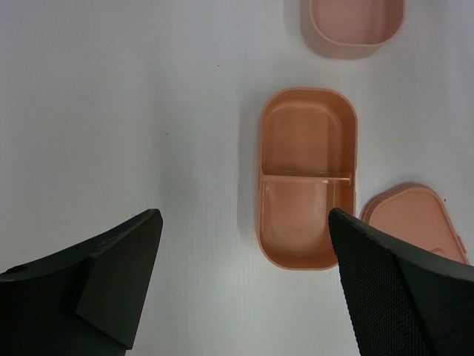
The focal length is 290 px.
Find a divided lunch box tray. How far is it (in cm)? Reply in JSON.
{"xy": [308, 126], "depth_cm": 33.5}
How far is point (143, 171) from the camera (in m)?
0.335
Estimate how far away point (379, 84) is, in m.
0.341
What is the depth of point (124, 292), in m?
0.107
